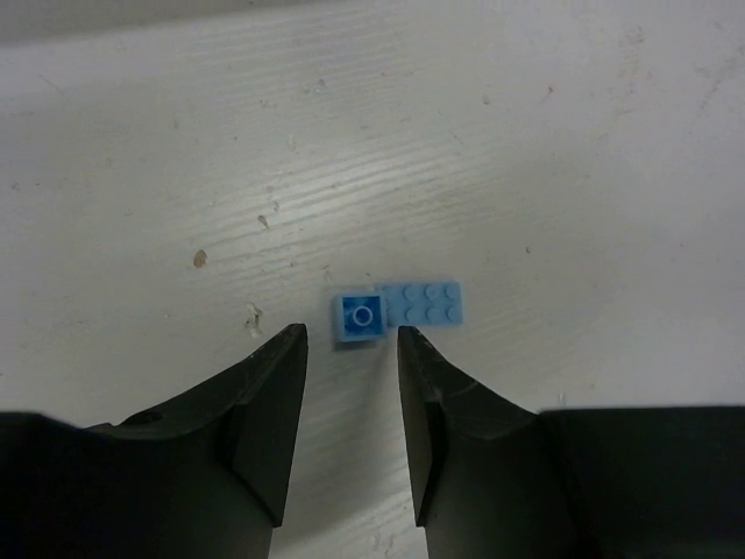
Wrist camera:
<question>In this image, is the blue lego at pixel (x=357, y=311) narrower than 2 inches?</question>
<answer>Yes</answer>
